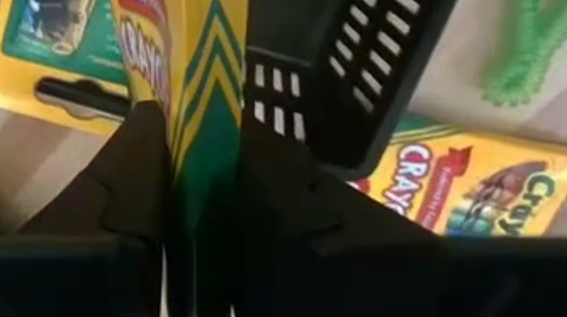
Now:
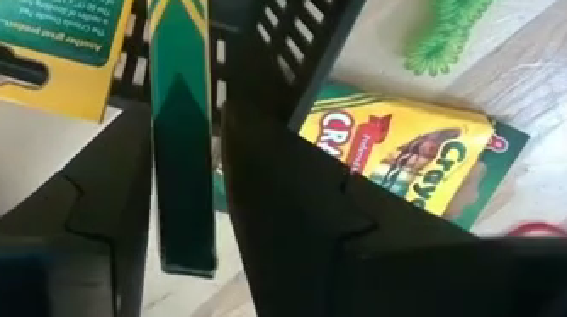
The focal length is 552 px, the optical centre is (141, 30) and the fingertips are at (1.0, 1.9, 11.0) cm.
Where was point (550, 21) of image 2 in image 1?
out of view
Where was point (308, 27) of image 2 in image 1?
[384, 60]
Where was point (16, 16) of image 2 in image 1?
[103, 52]
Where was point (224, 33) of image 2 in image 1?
[297, 67]
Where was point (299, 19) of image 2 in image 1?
[374, 52]
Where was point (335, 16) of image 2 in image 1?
[411, 47]
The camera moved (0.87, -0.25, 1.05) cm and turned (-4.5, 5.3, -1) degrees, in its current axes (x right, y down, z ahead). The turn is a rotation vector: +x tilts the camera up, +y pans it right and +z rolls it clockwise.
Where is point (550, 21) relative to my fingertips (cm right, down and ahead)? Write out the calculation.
Match in image 1: out of view, so can't triangulate
Depth ≈ 20.1 cm
Right of the camera ≈ 15.1 cm
Down from the camera ≈ -0.3 cm
From the fingertips = (right, down, depth) − fingertips = (15.1, -0.3, 20.1) − (1.0, 1.9, 11.0) = (14.1, -2.2, 9.1) cm
Is that point where the fingertips would close? no
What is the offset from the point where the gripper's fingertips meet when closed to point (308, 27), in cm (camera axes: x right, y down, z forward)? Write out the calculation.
Match in image 1: (384, 60)
Lens distortion: small
Corrected for the turn = (384, 60) rotated by (4.5, -5.3, 1) degrees = (325, 20)
Disparity in x = 325 − 308 = 17 px
Pixels from centre = 325 − 141 = 184 px
Depth = (focal length × move right − pixels from centre × move ahead) / disparity = (552 × 0.87 − 184 × 1.05) / 17 = (480.24 − 193.2) / 17 = 287.04 / 17 = 16.9 cm
Right of the camera = (x − centre x) × depth / focal length = (308 − 141) × 16.9 / 552 = 5.1 cm
Down from the camera = (y − centre y) × depth / focal length = (27 − 30) × 16.9 / 552 = -0.1 cm
From the fingertips = (right, down, depth) − fingertips = (5.1, -0.1, 16.9) − (1.0, 1.9, 11.0) = (4.1, -2.0, 5.9) cm
Is that point where the fingertips would close? no
